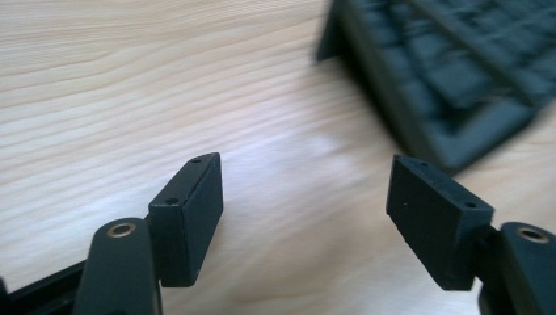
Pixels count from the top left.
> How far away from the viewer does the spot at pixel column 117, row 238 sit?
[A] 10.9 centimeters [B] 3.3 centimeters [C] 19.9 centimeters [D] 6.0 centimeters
D
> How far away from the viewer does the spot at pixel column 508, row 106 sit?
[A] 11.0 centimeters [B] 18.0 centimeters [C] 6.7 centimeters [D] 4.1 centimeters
A
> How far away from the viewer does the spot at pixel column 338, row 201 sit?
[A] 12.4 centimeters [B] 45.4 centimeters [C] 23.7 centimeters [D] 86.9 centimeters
A
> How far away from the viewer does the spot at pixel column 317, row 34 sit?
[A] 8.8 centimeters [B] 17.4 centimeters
B
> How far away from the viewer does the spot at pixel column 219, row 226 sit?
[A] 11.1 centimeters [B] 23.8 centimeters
A
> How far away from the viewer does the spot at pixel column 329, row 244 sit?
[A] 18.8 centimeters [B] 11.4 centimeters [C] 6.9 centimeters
B
